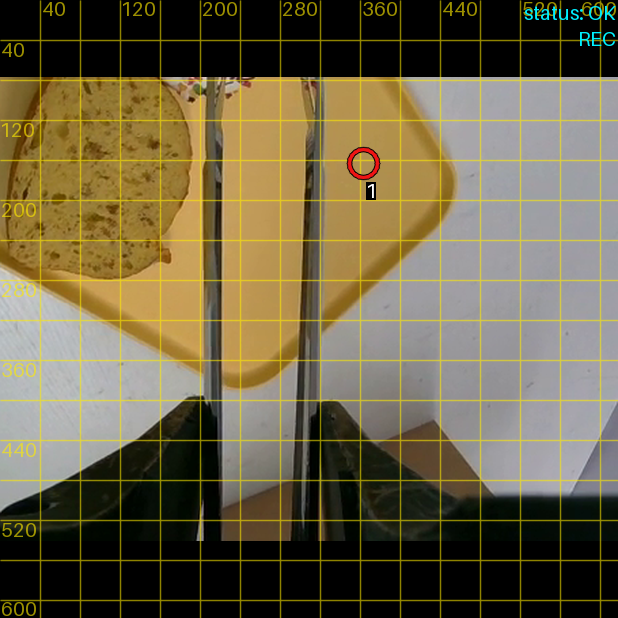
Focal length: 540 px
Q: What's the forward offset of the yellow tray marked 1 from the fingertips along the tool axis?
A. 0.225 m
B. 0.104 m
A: A
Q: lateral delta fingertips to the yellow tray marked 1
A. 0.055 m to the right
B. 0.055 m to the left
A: A
